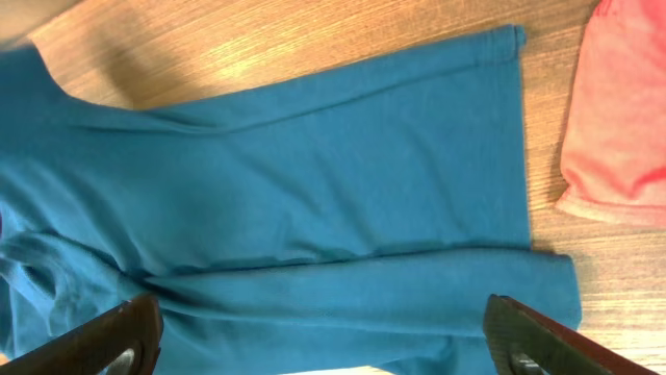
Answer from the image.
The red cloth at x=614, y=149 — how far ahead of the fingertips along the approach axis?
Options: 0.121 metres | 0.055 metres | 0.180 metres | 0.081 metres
0.180 metres

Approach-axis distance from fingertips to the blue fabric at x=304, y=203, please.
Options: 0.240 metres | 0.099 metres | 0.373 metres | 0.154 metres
0.240 metres

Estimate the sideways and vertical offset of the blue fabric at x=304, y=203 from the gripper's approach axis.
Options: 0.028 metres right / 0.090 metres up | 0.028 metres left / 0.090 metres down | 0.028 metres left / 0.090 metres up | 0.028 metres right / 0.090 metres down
0.028 metres left / 0.090 metres down

